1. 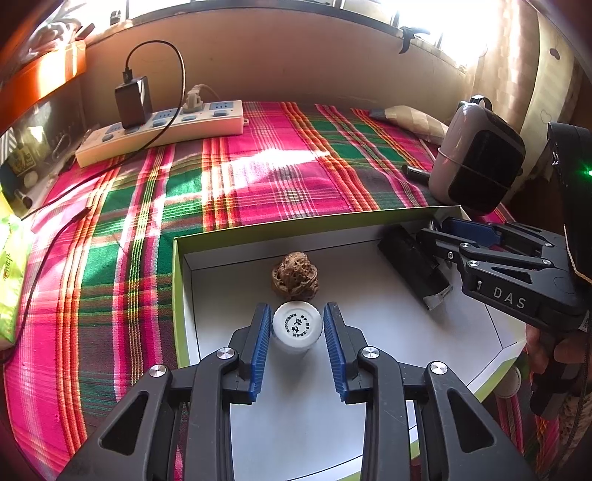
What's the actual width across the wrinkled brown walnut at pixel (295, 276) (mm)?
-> 26 mm.
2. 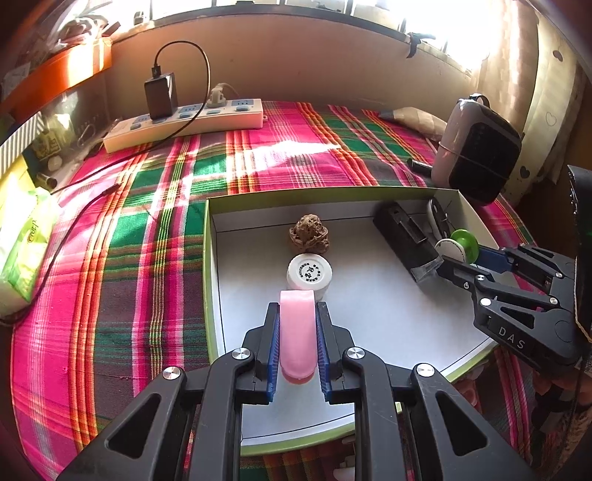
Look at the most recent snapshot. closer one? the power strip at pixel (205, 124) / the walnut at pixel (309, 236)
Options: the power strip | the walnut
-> the walnut
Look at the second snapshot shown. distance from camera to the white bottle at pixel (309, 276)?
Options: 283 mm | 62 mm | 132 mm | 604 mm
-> 132 mm
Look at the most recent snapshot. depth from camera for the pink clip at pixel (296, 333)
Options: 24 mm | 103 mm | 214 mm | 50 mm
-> 103 mm
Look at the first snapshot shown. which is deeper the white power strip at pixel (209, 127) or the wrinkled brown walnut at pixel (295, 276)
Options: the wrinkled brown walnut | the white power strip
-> the white power strip
